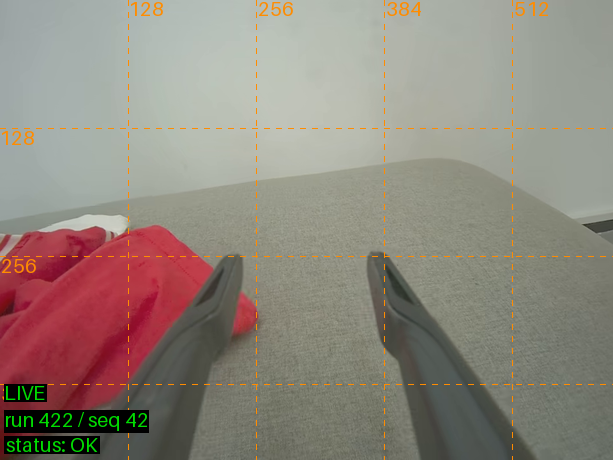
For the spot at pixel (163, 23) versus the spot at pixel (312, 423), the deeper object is the spot at pixel (163, 23).
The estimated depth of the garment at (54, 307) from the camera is 18.1 centimetres.
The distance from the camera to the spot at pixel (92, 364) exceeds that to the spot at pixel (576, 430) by 3.3 centimetres.
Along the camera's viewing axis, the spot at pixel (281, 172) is 64.6 centimetres out.
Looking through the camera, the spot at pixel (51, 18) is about 50.5 centimetres away.
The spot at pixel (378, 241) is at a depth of 29.4 centimetres.
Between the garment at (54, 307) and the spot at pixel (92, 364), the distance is 4.1 centimetres.
